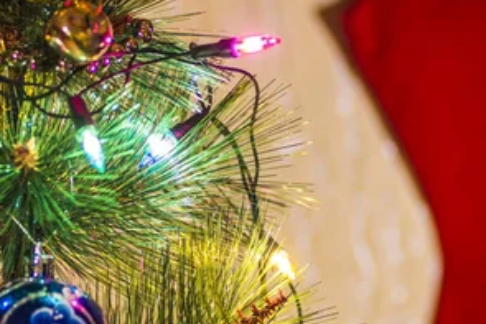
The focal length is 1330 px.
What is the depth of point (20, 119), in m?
0.561
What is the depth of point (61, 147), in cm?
55.8
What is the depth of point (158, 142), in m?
0.579
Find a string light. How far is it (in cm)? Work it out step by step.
Pixel: (234, 46)
Edge pixels: (190, 53), (280, 41)
Apparent size = sqrt((280 - 190)^2 + (53 - 41)^2) = 91 px
True size ≈ 3.9 cm
Distance = focal length * true size / apparent size = 1330 * 3.9 / 91 = 57.0 cm
